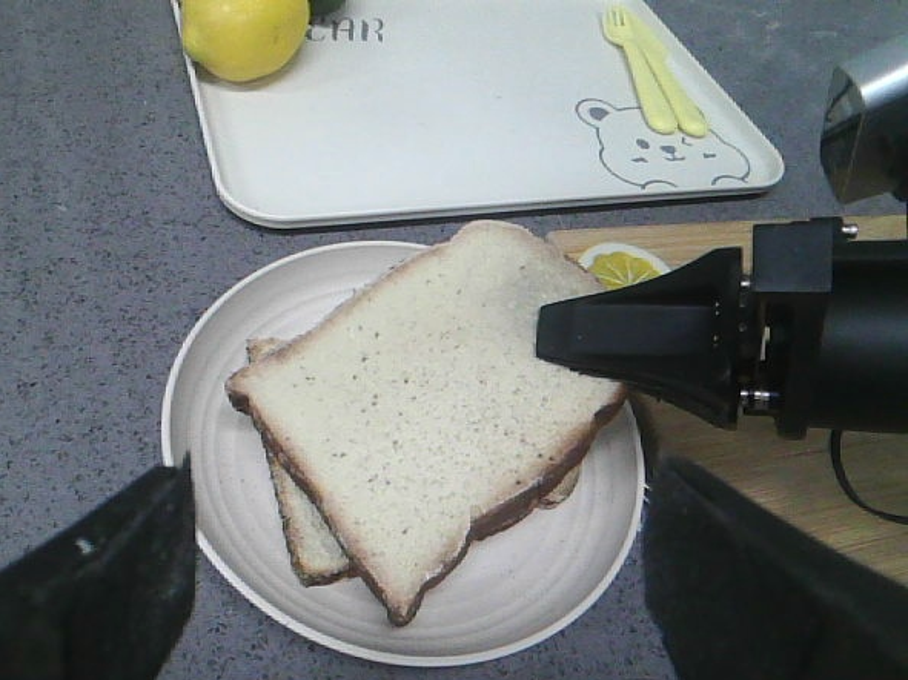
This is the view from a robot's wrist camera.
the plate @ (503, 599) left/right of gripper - Right
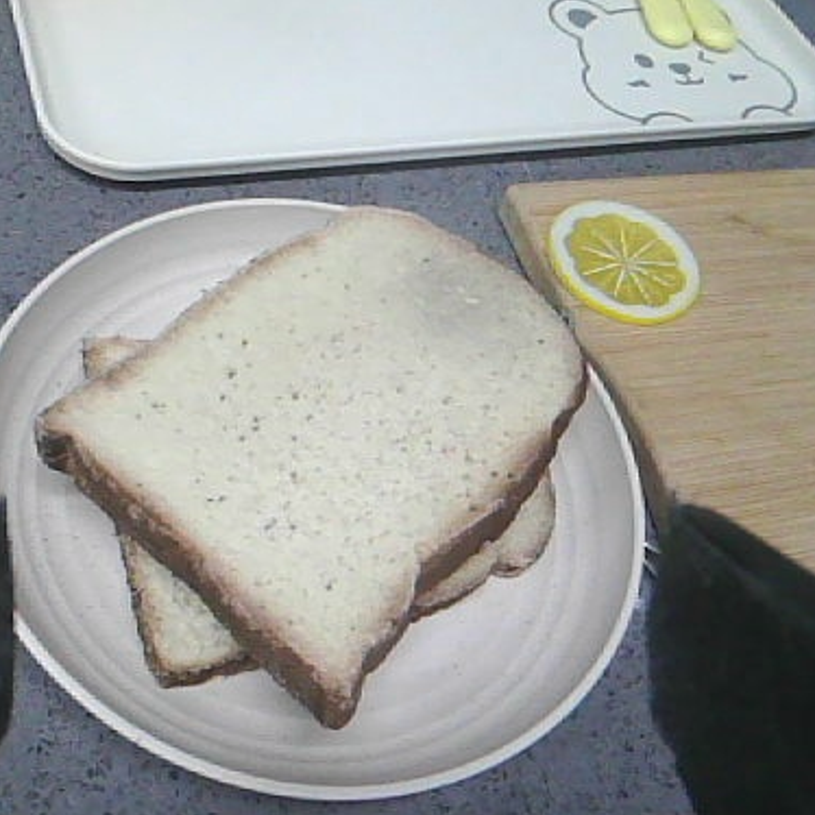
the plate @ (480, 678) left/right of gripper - Right
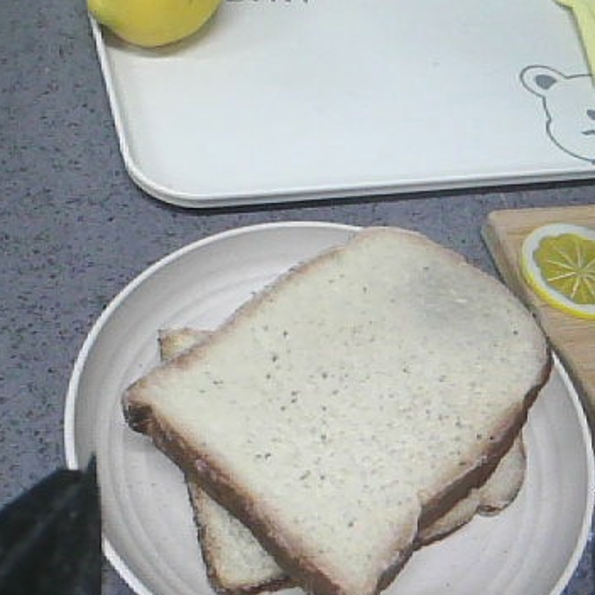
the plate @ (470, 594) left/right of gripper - Right
